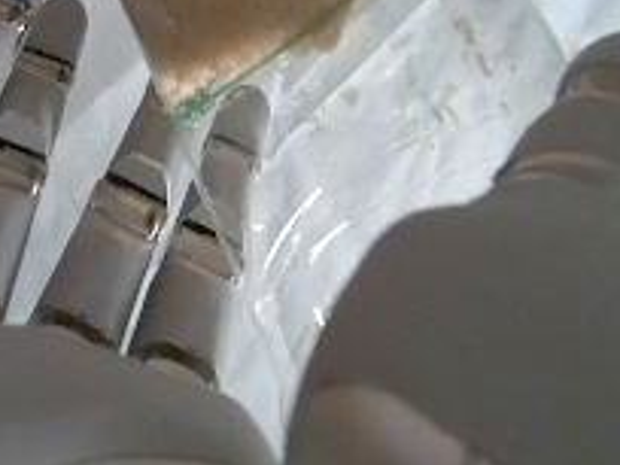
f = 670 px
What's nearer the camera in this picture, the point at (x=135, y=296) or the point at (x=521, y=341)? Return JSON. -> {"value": "point at (x=521, y=341)"}
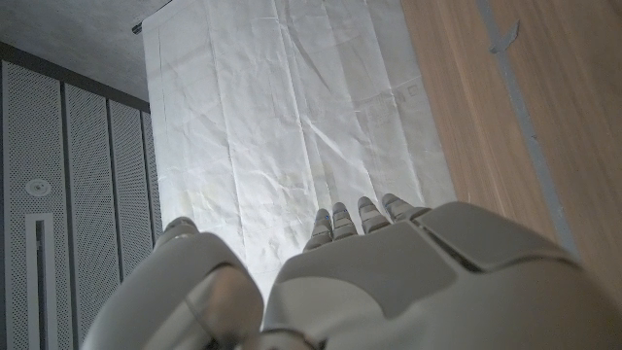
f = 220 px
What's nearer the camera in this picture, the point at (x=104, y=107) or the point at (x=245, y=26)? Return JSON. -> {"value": "point at (x=245, y=26)"}
